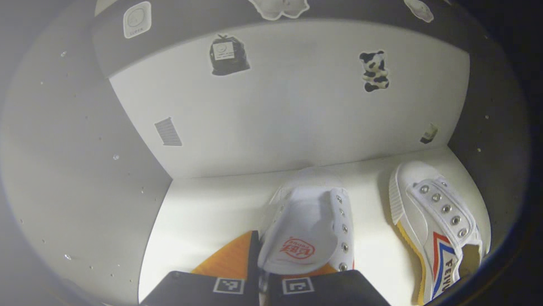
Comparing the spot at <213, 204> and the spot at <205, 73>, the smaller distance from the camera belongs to the spot at <205, 73>.
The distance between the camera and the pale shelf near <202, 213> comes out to 207 mm.
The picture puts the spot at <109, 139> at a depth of 138 mm.
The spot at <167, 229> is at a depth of 188 mm.
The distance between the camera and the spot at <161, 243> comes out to 169 mm.
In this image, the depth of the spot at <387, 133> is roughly 193 mm.
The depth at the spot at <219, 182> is 247 mm.
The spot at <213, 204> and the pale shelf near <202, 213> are 20 mm apart.
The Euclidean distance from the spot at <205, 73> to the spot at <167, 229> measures 219 mm.
